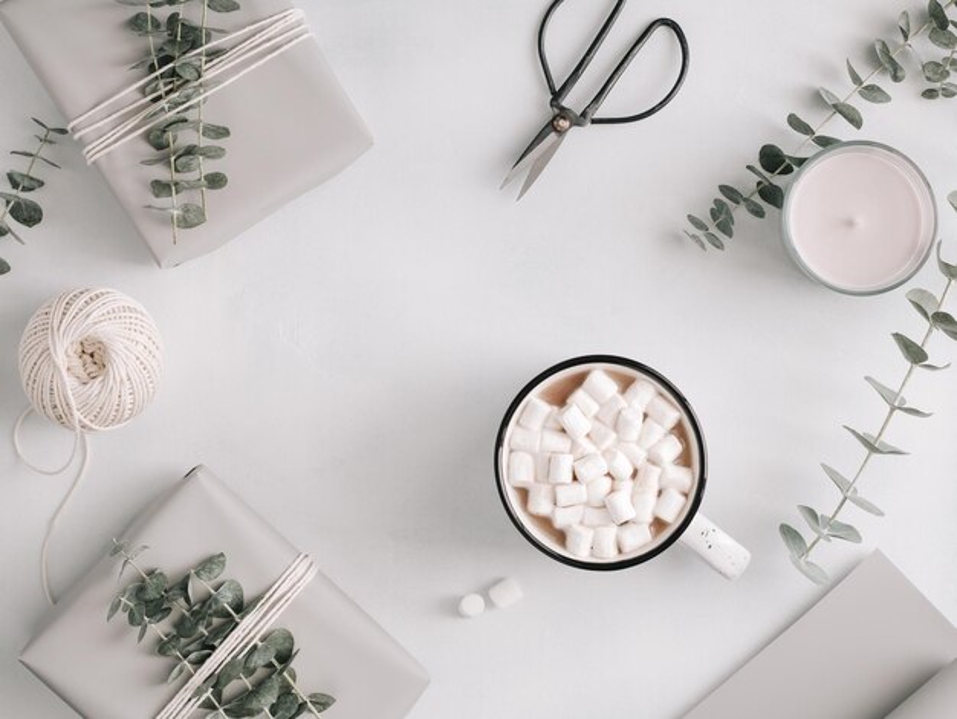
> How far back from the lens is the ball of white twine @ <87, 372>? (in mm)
683 millimetres
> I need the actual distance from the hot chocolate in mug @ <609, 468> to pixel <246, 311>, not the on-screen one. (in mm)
170 millimetres
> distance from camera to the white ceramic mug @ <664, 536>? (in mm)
679 millimetres
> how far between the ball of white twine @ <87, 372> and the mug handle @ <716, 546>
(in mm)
269 millimetres
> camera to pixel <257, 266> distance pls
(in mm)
718 millimetres
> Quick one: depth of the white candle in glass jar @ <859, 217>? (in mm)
708 millimetres
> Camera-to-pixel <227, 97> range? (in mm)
674 millimetres
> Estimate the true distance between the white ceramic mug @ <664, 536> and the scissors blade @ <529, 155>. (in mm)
171 millimetres
